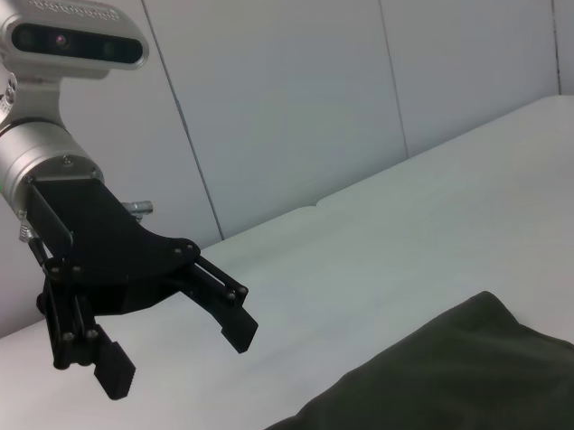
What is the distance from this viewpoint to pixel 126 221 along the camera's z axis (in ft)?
1.06

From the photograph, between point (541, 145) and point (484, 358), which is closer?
point (484, 358)

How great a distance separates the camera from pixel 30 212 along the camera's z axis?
13.32 inches

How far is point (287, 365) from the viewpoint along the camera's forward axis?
507 millimetres

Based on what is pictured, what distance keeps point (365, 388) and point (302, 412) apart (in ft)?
0.18

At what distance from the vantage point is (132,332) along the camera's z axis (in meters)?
0.65

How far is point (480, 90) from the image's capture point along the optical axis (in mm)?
1034

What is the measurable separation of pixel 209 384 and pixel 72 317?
0.26 metres

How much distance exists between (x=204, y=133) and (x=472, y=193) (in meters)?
0.40

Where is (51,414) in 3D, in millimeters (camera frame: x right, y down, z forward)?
(-229, 194, 540)

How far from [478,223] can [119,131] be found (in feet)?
1.65

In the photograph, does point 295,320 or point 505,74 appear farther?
point 505,74

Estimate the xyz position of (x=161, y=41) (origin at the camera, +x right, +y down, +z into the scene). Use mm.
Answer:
(-177, -245, 781)

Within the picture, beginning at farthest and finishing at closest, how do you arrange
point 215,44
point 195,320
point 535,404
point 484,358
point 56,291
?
point 215,44 → point 195,320 → point 484,358 → point 535,404 → point 56,291

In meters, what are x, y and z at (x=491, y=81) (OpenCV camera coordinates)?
(0.385, -0.252, 1.039)

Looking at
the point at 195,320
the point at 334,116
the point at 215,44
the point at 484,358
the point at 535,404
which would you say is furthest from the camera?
the point at 334,116

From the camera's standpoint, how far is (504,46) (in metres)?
1.03

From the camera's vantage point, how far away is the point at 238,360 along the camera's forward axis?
1.759ft

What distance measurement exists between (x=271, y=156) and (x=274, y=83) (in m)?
0.12

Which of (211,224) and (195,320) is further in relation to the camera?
(211,224)

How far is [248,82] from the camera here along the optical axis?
846 millimetres

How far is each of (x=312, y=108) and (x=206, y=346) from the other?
46.6 centimetres

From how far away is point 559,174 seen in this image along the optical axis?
2.450 feet
